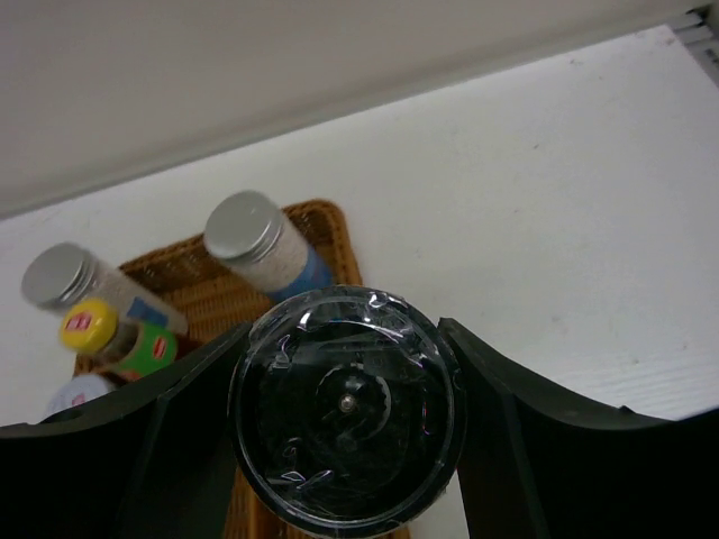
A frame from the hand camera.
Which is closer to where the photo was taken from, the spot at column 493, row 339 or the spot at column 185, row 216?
the spot at column 493, row 339

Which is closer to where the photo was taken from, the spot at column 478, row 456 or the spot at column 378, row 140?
the spot at column 478, row 456

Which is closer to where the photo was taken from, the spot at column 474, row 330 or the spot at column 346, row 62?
the spot at column 474, row 330

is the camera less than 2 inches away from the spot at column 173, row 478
no

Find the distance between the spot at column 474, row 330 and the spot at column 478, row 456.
12.0 inches

